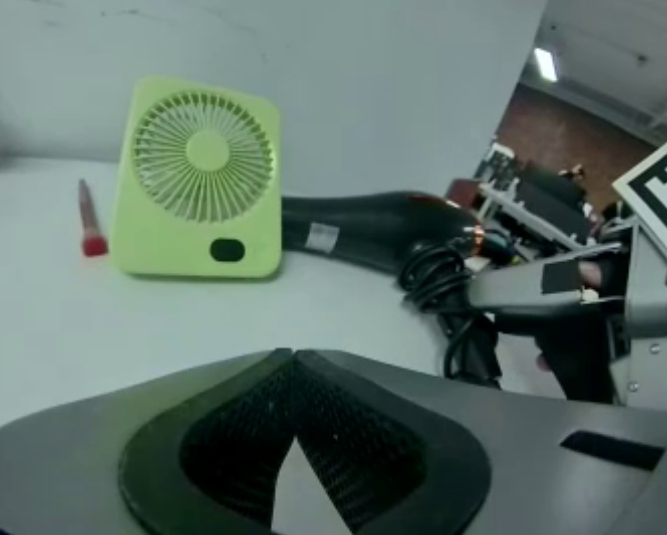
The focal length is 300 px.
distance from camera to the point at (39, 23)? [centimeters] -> about 15.3 cm
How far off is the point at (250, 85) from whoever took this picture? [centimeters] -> about 37.4 cm
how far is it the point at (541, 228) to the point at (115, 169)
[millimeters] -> about 3357 mm
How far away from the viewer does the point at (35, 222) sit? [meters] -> about 0.180 m
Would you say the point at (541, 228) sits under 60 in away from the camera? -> no
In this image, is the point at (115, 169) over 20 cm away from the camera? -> yes
